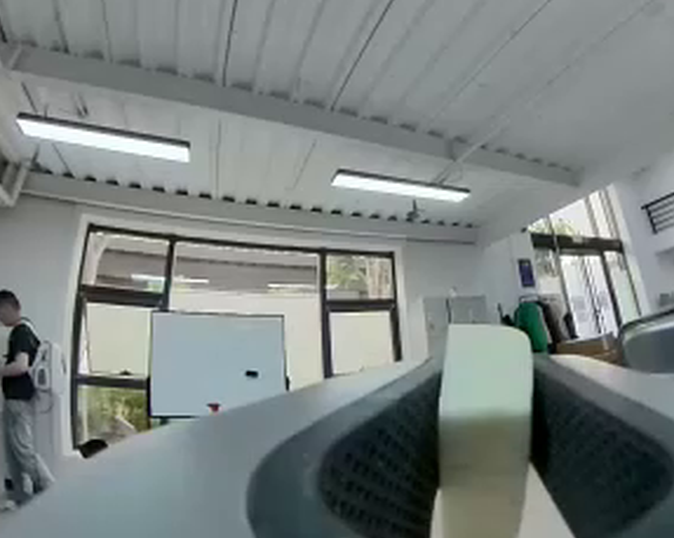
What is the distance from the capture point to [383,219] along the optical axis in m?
4.551

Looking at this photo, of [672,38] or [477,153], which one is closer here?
[672,38]

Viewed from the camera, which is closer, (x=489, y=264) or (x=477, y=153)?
(x=477, y=153)

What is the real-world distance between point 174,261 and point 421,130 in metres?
3.084

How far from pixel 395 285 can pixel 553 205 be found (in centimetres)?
228.6

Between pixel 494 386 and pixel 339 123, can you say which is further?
pixel 339 123

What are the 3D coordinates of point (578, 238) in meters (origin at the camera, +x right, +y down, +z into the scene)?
(4.063, -0.385, 5.107)

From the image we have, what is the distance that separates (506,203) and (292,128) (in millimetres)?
3062

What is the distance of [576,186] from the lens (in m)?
3.119

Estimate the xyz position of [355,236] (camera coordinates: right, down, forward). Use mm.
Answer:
(226, -411, 4611)

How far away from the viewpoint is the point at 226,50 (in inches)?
76.32

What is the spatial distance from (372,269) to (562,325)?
9.304 feet

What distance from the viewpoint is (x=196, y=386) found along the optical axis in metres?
3.345

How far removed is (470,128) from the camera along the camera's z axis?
8.280ft

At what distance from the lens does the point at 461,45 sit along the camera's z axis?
1722 mm

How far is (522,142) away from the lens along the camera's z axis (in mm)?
2672

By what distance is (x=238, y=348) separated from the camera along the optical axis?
11.590 ft
